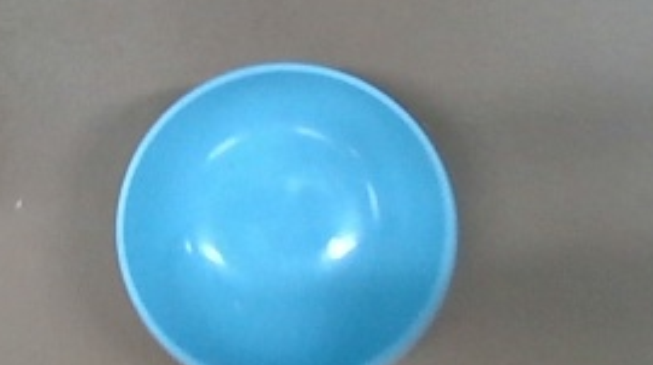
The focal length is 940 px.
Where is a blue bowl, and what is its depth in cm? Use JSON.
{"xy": [286, 213], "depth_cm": 42.0}
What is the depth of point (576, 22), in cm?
41.7
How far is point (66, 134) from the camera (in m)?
0.43
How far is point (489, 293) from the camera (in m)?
0.43
